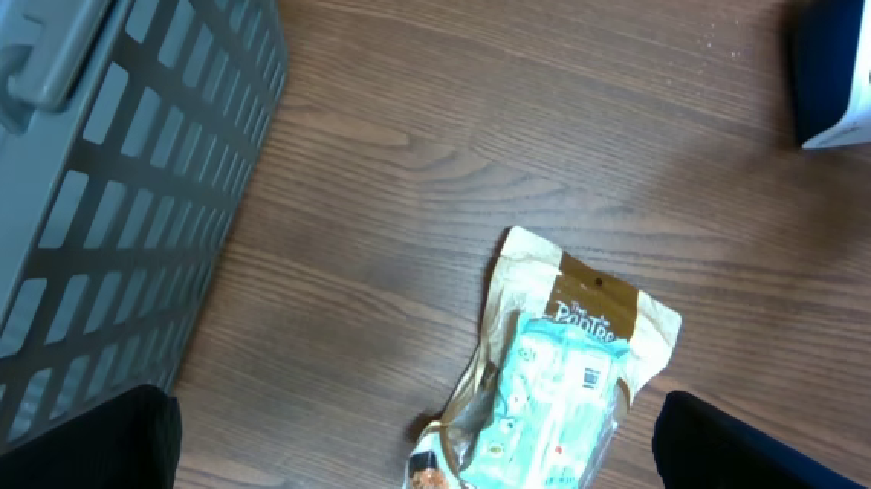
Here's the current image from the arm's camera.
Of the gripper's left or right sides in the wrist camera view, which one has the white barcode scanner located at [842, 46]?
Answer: right
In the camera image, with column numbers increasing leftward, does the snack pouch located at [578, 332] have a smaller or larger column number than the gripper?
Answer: smaller
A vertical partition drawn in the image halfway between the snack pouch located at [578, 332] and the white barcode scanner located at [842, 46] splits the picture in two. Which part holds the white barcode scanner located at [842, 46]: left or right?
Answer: right
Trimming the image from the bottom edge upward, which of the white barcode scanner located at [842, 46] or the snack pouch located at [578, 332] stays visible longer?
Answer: the white barcode scanner
